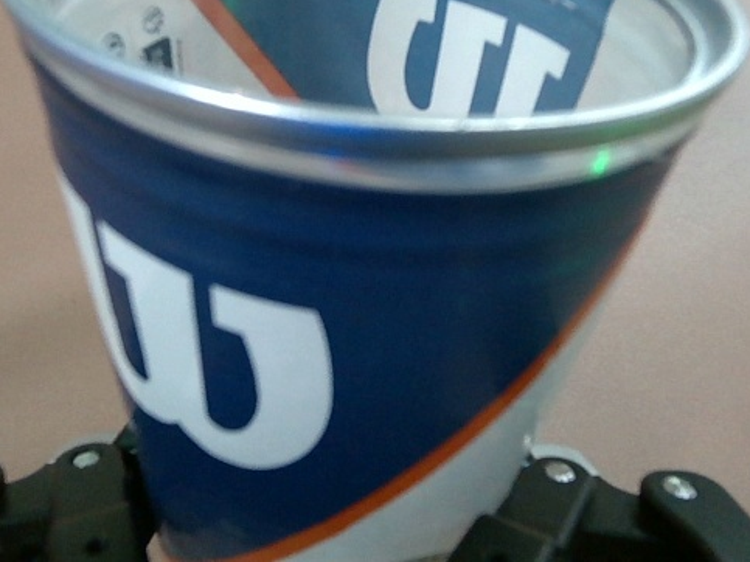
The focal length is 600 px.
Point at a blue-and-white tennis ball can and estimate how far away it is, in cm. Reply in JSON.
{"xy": [371, 115], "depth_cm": 6.2}
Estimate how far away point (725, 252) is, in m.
0.347
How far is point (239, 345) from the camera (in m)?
0.077
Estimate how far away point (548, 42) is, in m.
0.127
